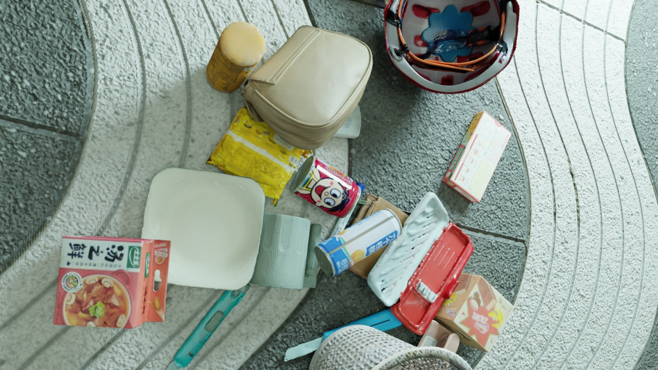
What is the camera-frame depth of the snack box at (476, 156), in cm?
87.9
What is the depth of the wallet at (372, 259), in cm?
78.5
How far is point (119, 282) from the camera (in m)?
0.595
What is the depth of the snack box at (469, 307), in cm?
82.1
